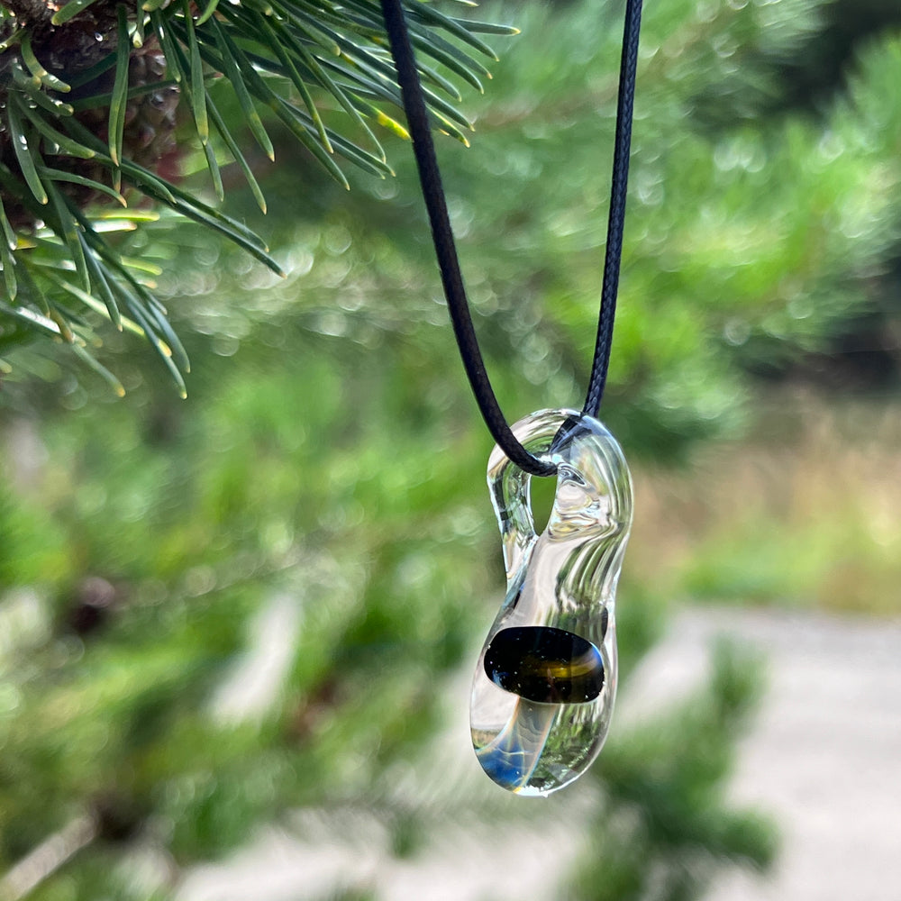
What's the z-distance of the clear glass pendant located at (554, 607) from the camera?
A) 13.1 cm
B) 2.3 cm
C) 4.1 cm
D) 7.4 cm
A
Please report the distance between the lens and point (93, 68).
A) 4.5 cm
B) 2.9 cm
C) 10.5 cm
D) 6.9 cm
C
Has point (544, 736) got more than 24 cm of space between it and the camera?
A) Yes
B) No
B
What's the as-the-crow-flies distance from point (505, 691) to the clear glass pendant located at (554, 607)?
0.9 cm
Tell me if point (505, 691) is nearer to the camera than 17 cm.
A) Yes
B) No
A
